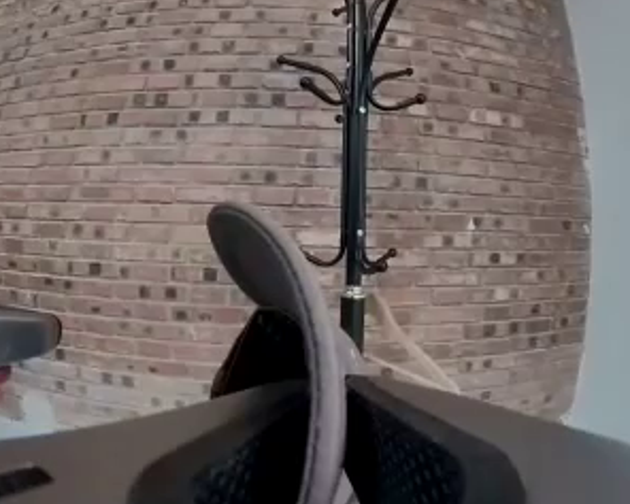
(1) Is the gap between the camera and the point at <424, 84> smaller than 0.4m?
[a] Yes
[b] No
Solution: [b] No
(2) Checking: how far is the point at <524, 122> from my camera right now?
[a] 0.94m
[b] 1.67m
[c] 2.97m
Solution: [a] 0.94m
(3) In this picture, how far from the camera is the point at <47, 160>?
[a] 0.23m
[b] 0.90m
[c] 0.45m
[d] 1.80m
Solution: [b] 0.90m
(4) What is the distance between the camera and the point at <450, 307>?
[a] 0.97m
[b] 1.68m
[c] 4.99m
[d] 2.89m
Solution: [a] 0.97m
